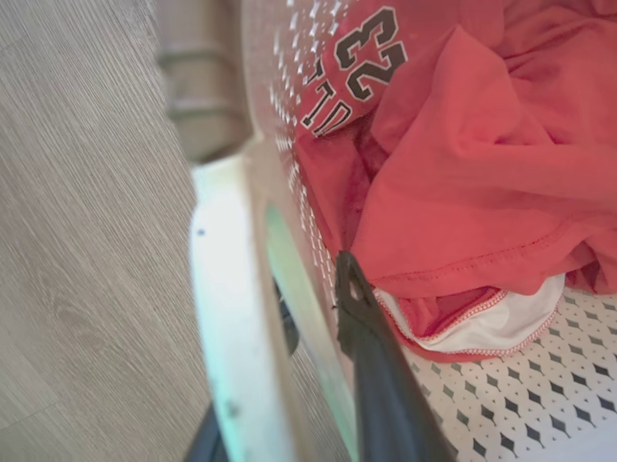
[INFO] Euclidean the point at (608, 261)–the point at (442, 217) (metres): 0.100
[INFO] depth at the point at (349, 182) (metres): 0.153
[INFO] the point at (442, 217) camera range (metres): 0.133
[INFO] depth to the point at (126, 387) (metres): 0.347
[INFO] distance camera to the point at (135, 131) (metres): 0.292
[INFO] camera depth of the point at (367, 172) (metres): 0.154
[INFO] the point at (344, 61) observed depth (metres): 0.130
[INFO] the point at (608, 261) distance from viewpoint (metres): 0.149
